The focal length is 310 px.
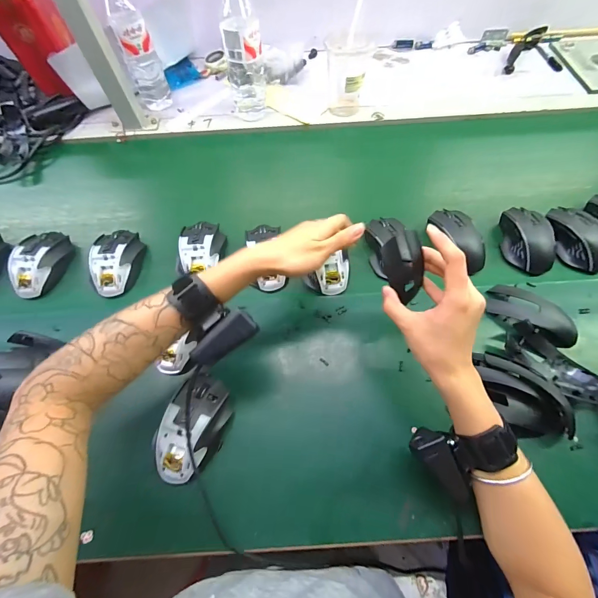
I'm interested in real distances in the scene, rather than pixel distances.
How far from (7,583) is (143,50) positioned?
0.75 metres

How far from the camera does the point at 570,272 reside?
1.574 ft

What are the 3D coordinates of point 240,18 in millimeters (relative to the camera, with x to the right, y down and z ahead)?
(-99, -469, 524)

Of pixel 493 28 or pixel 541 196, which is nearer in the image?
pixel 541 196

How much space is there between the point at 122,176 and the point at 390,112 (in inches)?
24.17

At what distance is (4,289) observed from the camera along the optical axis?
1.601ft

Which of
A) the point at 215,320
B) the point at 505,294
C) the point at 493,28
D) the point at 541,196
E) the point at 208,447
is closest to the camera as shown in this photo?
the point at 215,320

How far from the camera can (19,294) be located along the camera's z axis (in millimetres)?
468

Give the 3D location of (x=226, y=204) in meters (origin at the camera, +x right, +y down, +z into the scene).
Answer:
(-0.230, -0.301, 0.990)

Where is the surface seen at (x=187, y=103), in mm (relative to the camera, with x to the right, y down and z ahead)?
(-249, -435, 697)

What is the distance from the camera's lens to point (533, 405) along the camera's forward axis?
14.31 inches

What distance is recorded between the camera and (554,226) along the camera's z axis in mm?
496

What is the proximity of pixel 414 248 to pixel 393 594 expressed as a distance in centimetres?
43.5

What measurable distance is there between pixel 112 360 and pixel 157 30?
2.535ft

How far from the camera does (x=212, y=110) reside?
0.68 m

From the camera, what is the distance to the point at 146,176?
0.76 meters

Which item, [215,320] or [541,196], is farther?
[541,196]

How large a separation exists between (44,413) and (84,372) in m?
0.04

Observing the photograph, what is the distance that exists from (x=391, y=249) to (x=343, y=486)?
0.899 ft

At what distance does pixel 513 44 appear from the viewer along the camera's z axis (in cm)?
74.3

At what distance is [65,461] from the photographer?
229mm

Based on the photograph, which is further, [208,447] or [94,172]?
[94,172]

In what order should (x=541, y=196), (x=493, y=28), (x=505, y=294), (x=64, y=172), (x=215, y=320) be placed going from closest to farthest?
(x=215, y=320) < (x=505, y=294) < (x=541, y=196) < (x=64, y=172) < (x=493, y=28)
